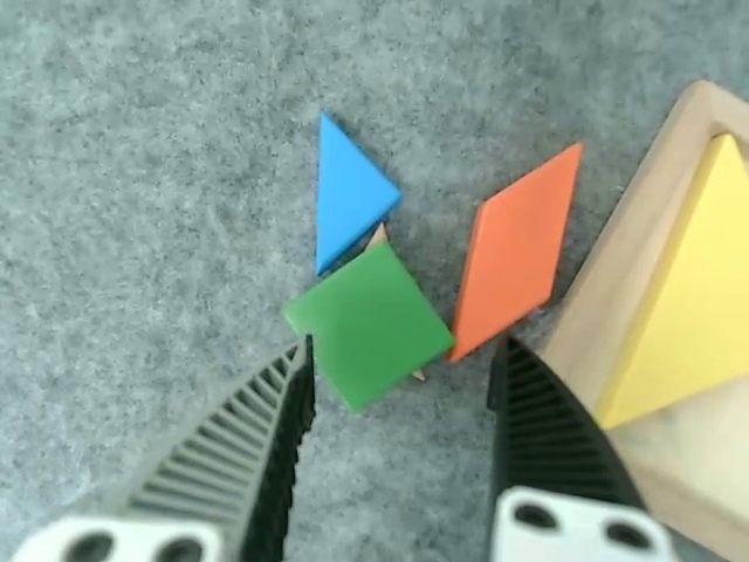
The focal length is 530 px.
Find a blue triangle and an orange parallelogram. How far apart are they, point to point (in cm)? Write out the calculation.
Blue triangle: pixel (349, 191), depth: about 13.9 cm
Orange parallelogram: pixel (519, 248), depth: about 14.2 cm
Gap in the image plane: about 4.8 cm
Depth gap = 14.2 - 13.9 = 0.3 cm
Straight-line distance = sqrt(gap in the image plane^2 + depth gap^2) = sqrt(4.8^2 + 0.3^2) = 4.8 cm
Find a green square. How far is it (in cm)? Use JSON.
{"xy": [368, 324], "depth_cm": 13.3}
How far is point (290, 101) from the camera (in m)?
0.147
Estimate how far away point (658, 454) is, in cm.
15.1
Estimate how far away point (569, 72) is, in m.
0.151
